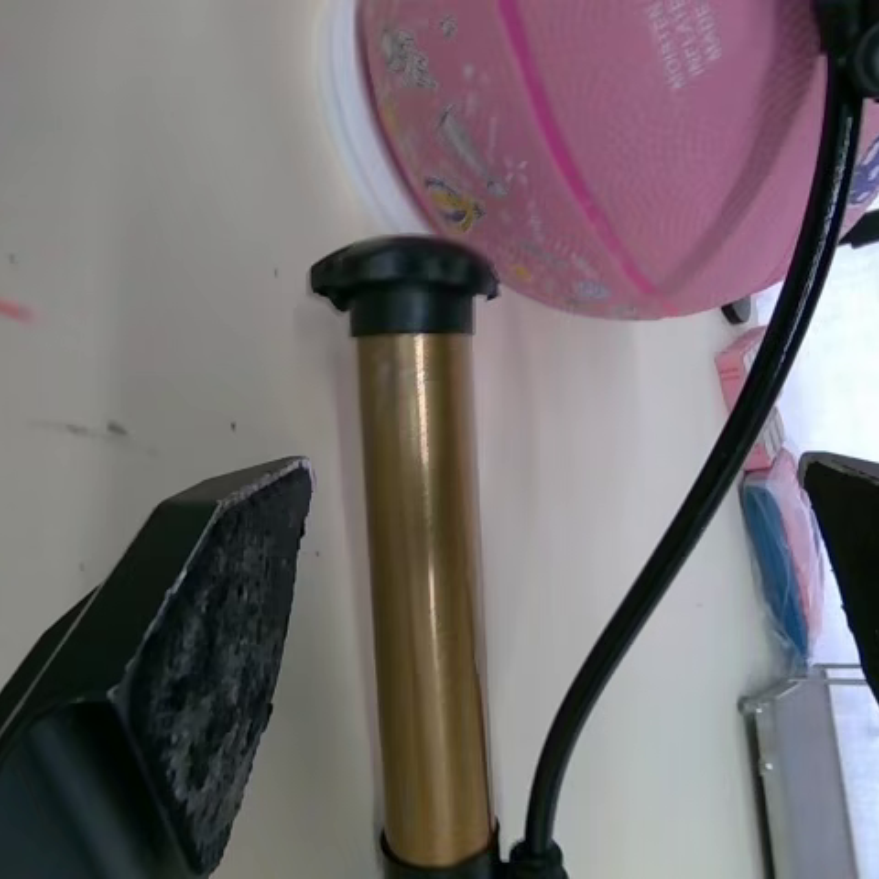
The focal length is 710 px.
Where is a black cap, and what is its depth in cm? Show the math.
Position in the image: (407, 284)
Endpoints: (312, 287), (497, 284)
Size in the image = sqrt((497 - 312)**2 + (287 - 284)**2) = 185 px
Physical size ~ 5.0 cm
Depth = focal length * physical size / size in the image = 710 * 5.0 / 185 = 19.2 cm
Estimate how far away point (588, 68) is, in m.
0.172
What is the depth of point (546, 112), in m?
0.184
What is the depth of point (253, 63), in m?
0.212
